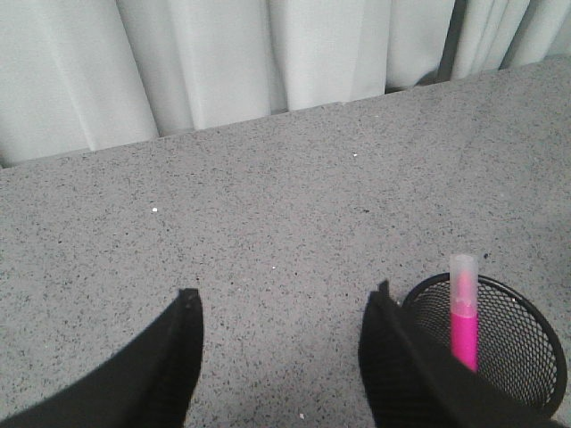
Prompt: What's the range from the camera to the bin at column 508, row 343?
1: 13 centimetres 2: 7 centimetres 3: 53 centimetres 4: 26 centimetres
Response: 4

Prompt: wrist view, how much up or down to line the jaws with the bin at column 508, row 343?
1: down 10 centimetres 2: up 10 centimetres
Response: 1

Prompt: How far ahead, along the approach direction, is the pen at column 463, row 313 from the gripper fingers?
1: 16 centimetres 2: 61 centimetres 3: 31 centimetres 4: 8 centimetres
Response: 4

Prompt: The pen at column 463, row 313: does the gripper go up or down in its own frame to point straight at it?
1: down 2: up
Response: 1

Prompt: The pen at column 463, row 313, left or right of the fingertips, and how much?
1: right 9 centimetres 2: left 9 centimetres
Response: 1

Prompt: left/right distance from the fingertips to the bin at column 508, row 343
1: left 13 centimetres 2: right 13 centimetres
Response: 2

